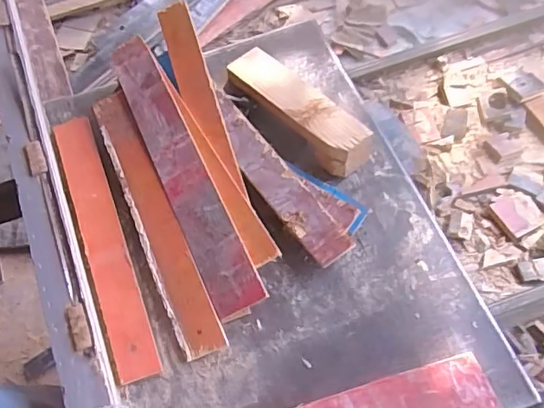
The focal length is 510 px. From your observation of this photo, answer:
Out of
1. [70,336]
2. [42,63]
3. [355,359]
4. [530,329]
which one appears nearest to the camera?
[70,336]

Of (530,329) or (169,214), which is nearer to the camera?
(169,214)

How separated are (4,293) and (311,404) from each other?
3.990 ft

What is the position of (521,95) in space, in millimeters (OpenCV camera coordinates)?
(432, -184, 1000)

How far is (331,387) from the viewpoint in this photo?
26.44 inches

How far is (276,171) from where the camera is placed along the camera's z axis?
0.786 meters

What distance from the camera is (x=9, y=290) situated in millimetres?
1488

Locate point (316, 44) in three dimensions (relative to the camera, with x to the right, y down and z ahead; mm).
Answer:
(70, -273, 949)

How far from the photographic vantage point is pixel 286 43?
95.1 cm

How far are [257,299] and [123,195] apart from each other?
271 mm

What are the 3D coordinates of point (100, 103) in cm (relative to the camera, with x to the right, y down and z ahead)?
(-28.5, -16.4, 83.7)

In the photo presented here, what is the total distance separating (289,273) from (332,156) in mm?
184

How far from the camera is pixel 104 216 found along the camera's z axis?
0.759 m

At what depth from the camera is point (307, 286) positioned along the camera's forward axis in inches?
29.06

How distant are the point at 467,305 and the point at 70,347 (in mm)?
538

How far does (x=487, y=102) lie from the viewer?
3.298ft

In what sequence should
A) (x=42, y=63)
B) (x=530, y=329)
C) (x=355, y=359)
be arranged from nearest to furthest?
(x=355, y=359)
(x=42, y=63)
(x=530, y=329)

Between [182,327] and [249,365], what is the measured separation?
0.106 metres

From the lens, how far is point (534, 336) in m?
1.240

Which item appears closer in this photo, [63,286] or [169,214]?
[63,286]

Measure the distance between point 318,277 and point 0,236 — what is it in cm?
121.0

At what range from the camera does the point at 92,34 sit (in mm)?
1923

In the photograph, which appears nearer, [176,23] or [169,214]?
[169,214]
